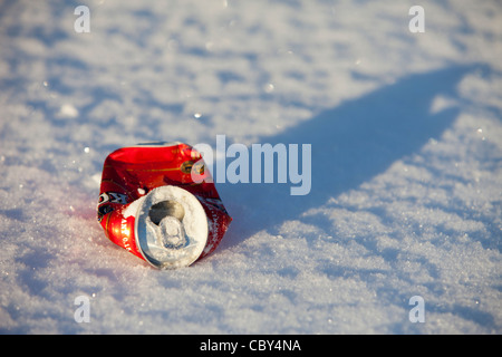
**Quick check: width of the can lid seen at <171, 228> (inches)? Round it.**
2

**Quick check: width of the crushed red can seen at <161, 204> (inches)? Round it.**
3

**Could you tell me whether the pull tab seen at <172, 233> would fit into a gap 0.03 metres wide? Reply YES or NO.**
YES

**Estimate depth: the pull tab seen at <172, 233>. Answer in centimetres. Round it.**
49

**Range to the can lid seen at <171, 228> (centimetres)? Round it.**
49

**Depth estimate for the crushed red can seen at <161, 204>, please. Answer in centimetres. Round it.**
50

